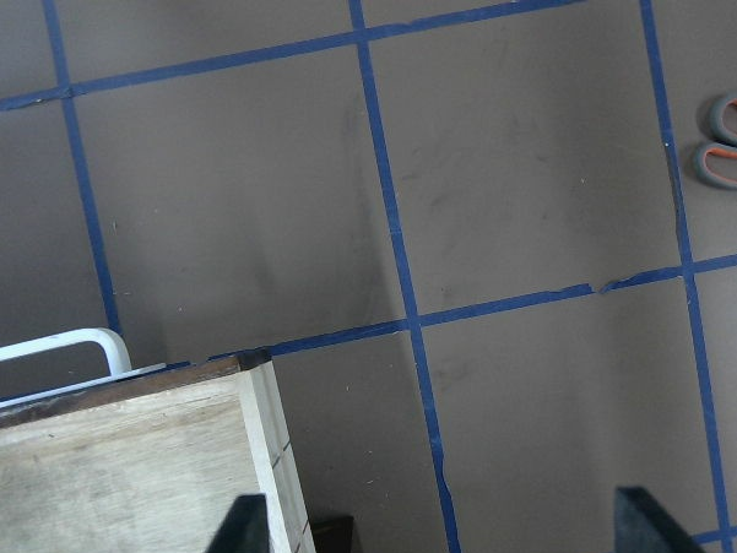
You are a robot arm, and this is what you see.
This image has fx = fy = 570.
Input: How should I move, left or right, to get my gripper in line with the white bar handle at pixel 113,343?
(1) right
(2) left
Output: 2
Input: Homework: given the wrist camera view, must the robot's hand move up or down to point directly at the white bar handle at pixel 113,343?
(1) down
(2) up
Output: 2
